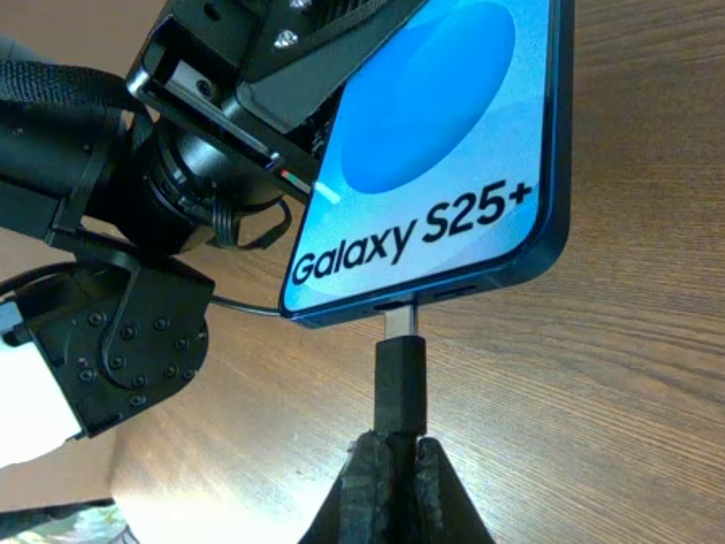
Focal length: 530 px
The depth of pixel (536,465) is 0.288 m.
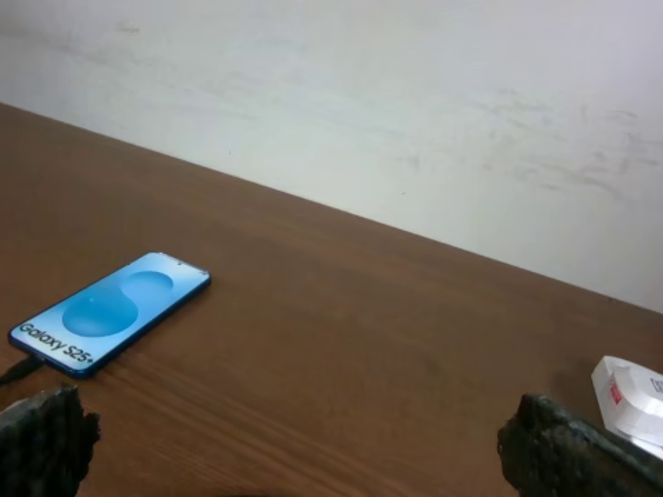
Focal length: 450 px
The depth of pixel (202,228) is 0.526 m.
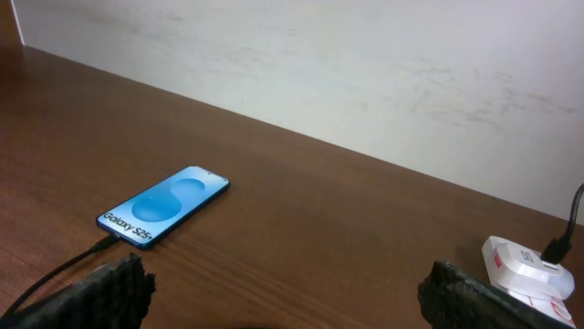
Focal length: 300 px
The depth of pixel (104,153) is 0.457 m.
